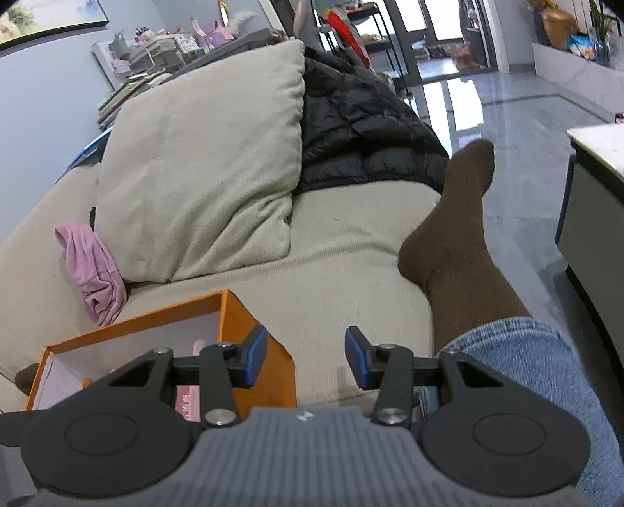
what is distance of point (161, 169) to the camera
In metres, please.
roughly 0.415 metres
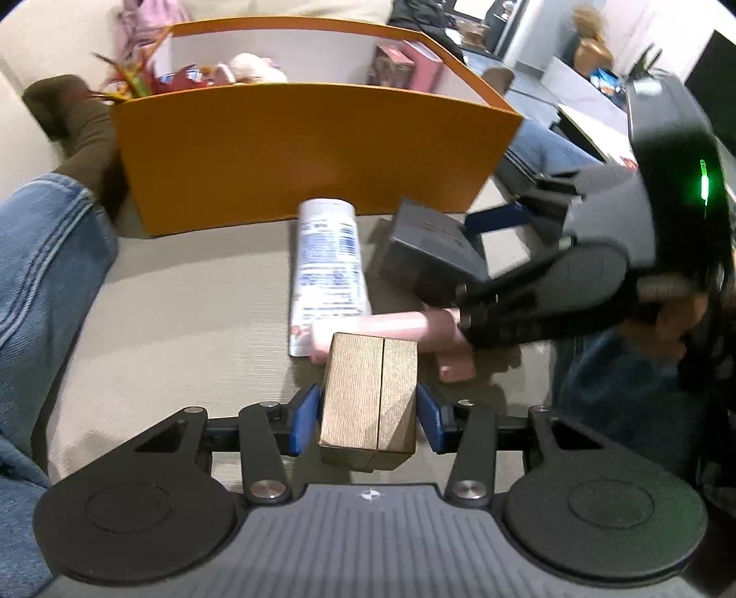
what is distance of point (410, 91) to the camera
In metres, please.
roughly 0.193 metres
